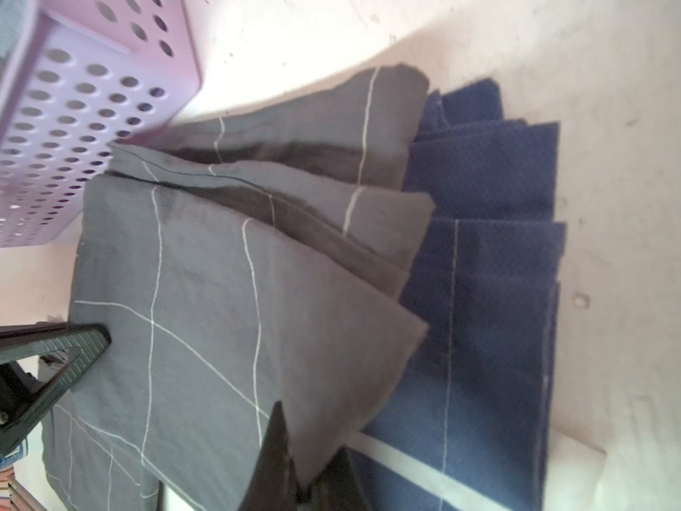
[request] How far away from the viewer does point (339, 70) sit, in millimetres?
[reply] 130 millimetres.
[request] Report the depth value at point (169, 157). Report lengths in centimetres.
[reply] 15.8 centimetres.
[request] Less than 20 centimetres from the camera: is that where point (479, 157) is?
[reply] Yes.
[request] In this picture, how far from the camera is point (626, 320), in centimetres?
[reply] 9.7 centimetres.
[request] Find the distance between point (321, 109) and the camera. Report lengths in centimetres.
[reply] 12.2 centimetres.
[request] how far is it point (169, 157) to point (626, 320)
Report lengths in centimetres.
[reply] 20.9 centimetres.
